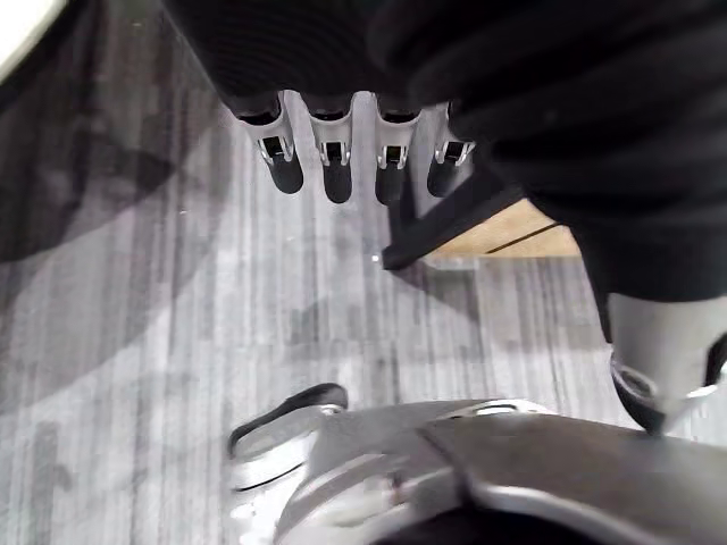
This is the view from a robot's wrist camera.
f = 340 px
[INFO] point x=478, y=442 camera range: 0.12 metres
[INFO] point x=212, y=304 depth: 0.55 metres
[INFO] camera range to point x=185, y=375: 0.53 metres
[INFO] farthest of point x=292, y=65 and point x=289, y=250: point x=289, y=250
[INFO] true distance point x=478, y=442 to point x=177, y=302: 0.55 metres
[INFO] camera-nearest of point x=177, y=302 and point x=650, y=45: point x=650, y=45
